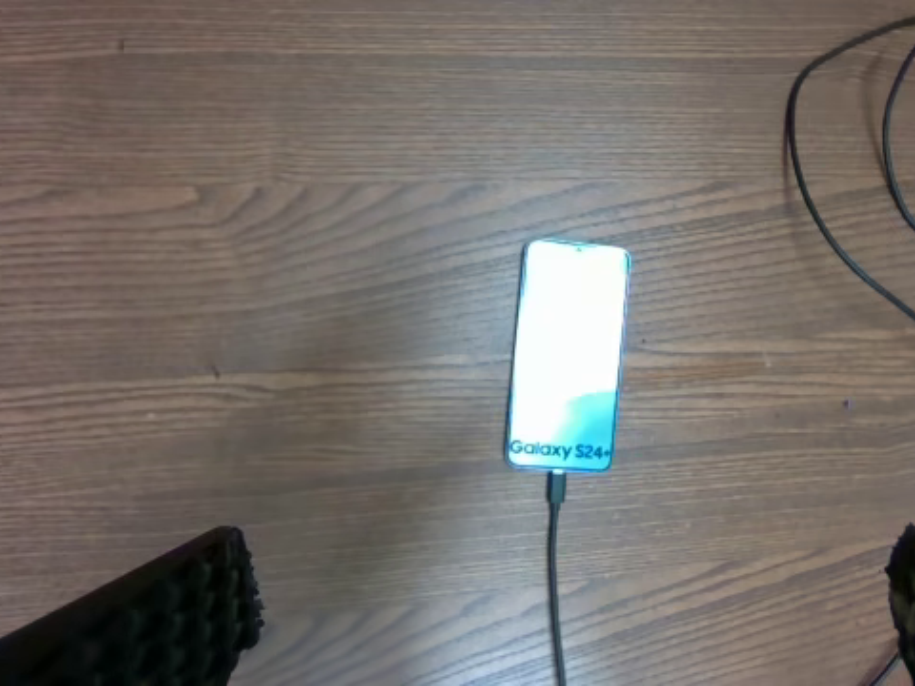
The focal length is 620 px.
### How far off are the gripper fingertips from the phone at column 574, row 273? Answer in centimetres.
~35.0 centimeters

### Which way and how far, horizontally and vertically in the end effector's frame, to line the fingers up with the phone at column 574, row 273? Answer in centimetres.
right by 1.5 centimeters; down by 7.5 centimeters

